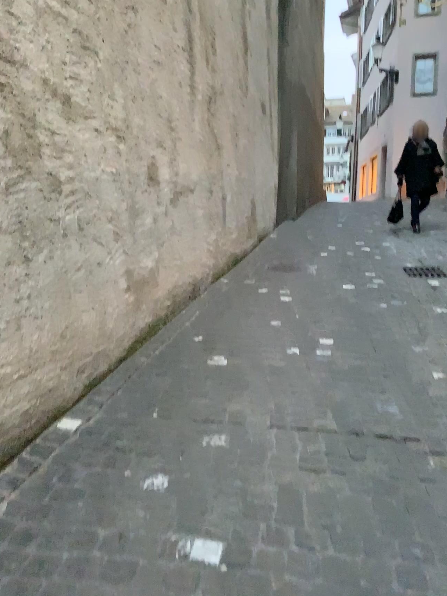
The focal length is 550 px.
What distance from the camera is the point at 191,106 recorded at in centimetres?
418

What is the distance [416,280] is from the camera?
16.0ft

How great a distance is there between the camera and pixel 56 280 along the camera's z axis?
2.35m

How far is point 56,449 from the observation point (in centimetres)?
215

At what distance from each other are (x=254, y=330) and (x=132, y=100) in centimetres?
155

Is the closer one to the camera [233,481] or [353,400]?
[233,481]

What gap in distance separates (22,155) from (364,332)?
231cm

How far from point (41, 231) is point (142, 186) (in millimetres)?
1123

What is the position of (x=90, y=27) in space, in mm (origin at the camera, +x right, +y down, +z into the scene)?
(-625, -1270, 2584)

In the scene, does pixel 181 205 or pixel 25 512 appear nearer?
pixel 25 512

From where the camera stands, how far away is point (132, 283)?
124 inches

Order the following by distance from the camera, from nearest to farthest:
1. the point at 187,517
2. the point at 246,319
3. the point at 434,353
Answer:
the point at 187,517, the point at 434,353, the point at 246,319

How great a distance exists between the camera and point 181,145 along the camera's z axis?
3946 mm

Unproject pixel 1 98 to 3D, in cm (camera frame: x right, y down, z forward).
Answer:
(-79, -71, 197)

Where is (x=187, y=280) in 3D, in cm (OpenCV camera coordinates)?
(-28, -13, 418)

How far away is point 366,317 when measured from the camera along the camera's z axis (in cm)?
382

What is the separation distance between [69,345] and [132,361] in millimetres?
591

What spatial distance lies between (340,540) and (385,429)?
2.52ft

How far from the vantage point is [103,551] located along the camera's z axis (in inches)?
64.4

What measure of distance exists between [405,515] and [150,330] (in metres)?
2.02

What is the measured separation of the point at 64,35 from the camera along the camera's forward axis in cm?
237

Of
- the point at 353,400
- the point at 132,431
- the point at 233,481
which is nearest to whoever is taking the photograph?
the point at 233,481

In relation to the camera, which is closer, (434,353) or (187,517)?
(187,517)
